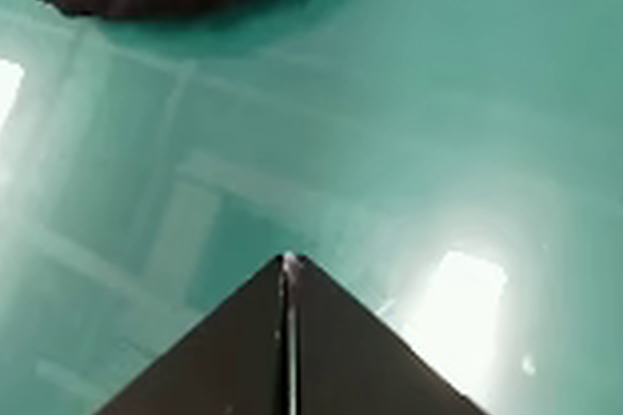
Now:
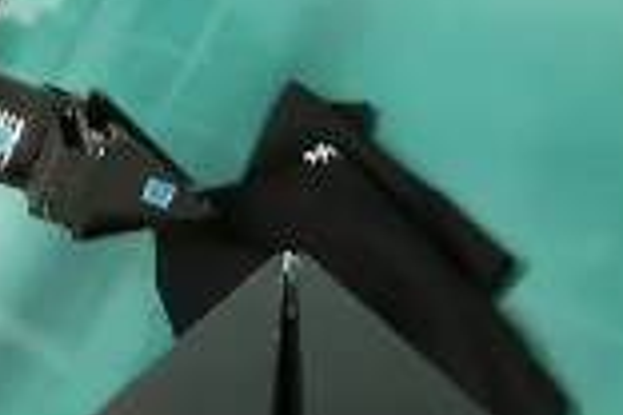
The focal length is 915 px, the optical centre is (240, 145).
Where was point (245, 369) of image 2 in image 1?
on the gripper
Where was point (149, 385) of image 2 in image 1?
on the gripper
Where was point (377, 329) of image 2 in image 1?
on the gripper
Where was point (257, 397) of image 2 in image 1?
on the gripper
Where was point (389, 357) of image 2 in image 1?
on the gripper
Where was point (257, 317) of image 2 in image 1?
on the gripper
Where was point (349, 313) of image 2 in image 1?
on the gripper
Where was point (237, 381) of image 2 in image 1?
on the gripper
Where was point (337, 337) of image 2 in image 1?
on the gripper
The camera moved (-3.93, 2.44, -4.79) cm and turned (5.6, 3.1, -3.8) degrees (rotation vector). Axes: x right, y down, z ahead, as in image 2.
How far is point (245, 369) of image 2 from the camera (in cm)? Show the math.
In image 1: it moves with the camera, so can't triangulate
Depth by eye ≈ 11.7 cm
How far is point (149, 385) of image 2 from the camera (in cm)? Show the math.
In image 1: it moves with the camera, so can't triangulate
Depth by eye ≈ 11.3 cm
